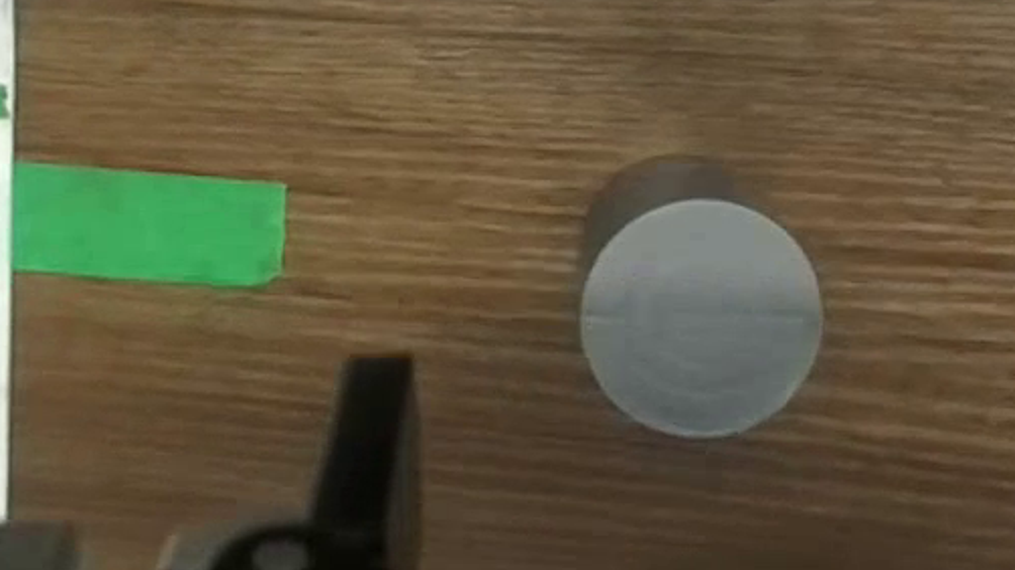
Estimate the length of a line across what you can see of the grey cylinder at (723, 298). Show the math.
True size ~ 4.2 cm
Endpoints: (581, 298), (819, 298)
Size in the image = 819 - 581 = 238 px
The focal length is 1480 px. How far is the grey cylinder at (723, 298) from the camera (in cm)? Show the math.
Distance = focal length * true size / size in the image = 1480 * 4.2 / 238 = 26.1 cm
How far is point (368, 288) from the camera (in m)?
0.334
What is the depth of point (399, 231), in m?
0.332
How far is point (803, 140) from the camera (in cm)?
32.7
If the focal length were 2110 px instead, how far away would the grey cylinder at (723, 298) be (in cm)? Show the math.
Distance = focal length * true size / size in the image = 2110 * 4.2 / 238 = 37.2 cm
